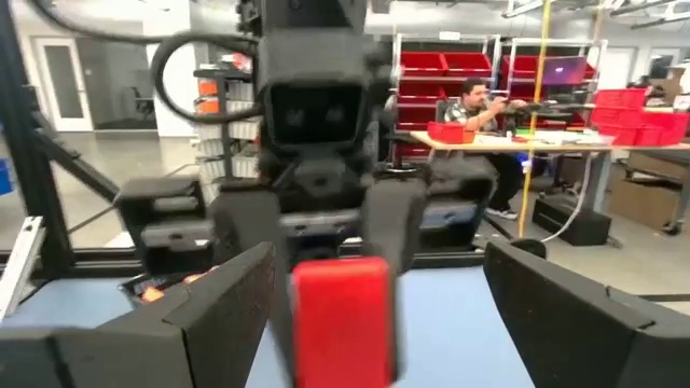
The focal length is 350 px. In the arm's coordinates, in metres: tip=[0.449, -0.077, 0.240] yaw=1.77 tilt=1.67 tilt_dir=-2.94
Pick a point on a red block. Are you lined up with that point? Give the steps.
Red block: pixel (343, 300)
Going straight down, the gripper lands at: (380, 269)
Offset right in the picture: about -0.011 m
Offset up in the picture: about -0.006 m
Picture right, in the arm's axes = (cos(yaw), sin(yaw)) = (cos(1.77), sin(1.77)) = (-0.198, 0.980)
Picture up, in the arm's axes = (-sin(yaw), cos(yaw)) = (-0.980, -0.198)
Move = offset right * picture right + offset up * picture up = -0.011 * (-0.198, 0.980) + (-0.006) * (-0.980, -0.198) = (0.008, -0.010) m
New position = tip + move = (0.449, -0.077) + (0.008, -0.010) = (0.457, -0.087) m
Distance to move = sqrt(0.008^2 + (-0.010)^2) = 0.013 m
Lined up (within 0.02 m)? 0.013 < 0.02, so yes
